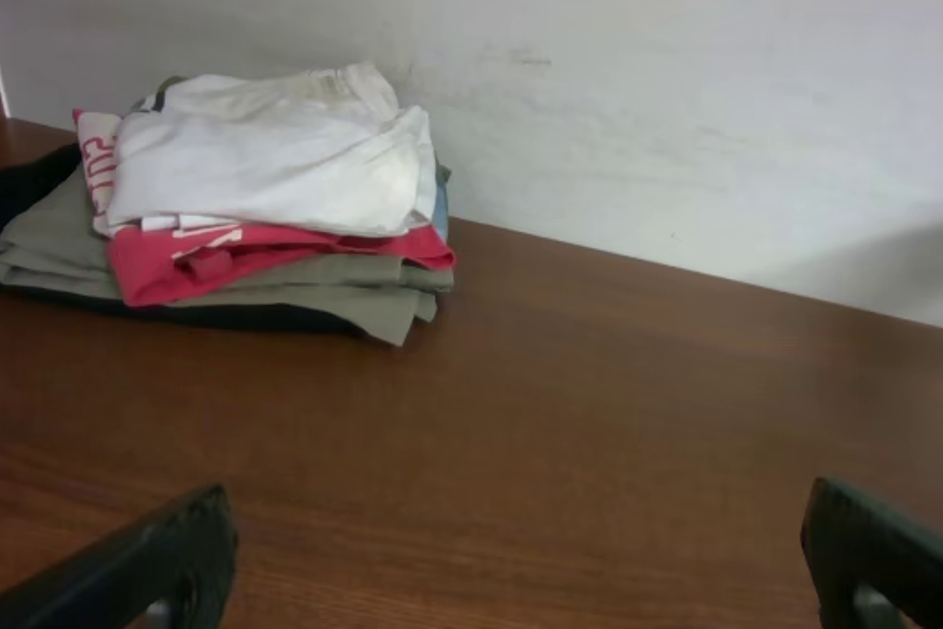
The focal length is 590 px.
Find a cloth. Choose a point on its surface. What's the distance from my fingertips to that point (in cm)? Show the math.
Where the fingertips would meet: at (520, 512), depth ≈ 9.5 cm
Cloth: at (298, 151), depth ≈ 38.8 cm
Forward = object depth - fingertip depth = 38.8 - 9.5 = 29.3 cm
Right of the fingertips ≈ -15.0 cm
Down from the fingertips ≈ -13.5 cm
Total distance = √(forward² + right² + down²) = √(29.3² + (-15.0)² + (-13.5)²) = 35.6 cm
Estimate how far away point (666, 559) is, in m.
0.304
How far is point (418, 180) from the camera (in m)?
0.400
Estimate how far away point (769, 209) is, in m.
0.603
